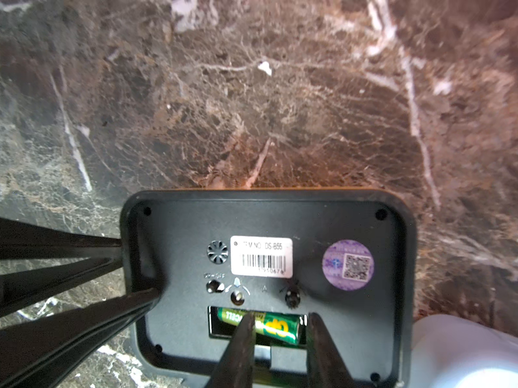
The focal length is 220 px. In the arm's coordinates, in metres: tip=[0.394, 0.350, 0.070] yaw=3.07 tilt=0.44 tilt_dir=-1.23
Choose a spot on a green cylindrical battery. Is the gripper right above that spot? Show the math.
Green cylindrical battery: at (273, 328)
Spot straight below the gripper: (285, 305)
Error right in the picture: about -0.006 m
Error up in the picture: about -0.012 m
Picture right, in the arm's axes = (cos(yaw), sin(yaw)) = (cos(3.07), sin(3.07)) = (-0.997, 0.072)
Picture up, in the arm's axes = (-sin(yaw), cos(yaw)) = (-0.072, -0.997)
Move = error right * picture right + error up * picture up = -0.006 * (-0.997, 0.072) + (-0.012) * (-0.072, -0.997) = (0.007, 0.012) m
New position = tip + move = (0.394, 0.350) + (0.007, 0.012) = (0.401, 0.362) m
Distance to move = sqrt(0.007^2 + 0.012^2) = 0.014 m
Lined up (within 0.02 m)? 0.014 < 0.02, so yes
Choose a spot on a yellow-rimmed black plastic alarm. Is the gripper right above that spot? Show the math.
Yellow-rimmed black plastic alarm: at (340, 222)
Spot straight below the gripper: (285, 305)
Error right in the picture: about 0.025 m
Error up in the picture: about 0.041 m
Picture right, in the arm's axes = (cos(yaw), sin(yaw)) = (cos(3.07), sin(3.07)) = (-0.997, 0.072)
Picture up, in the arm's axes = (-sin(yaw), cos(yaw)) = (-0.072, -0.997)
Move = error right * picture right + error up * picture up = 0.025 * (-0.997, 0.072) + 0.041 * (-0.072, -0.997) = (-0.028, -0.039) m
New position = tip + move = (0.394, 0.350) + (-0.028, -0.039) = (0.366, 0.311) m
Distance to move = sqrt((-0.028)^2 + (-0.039)^2) = 0.048 m
Lined up (within 0.02 m)? 0.048 >= 0.02, so no
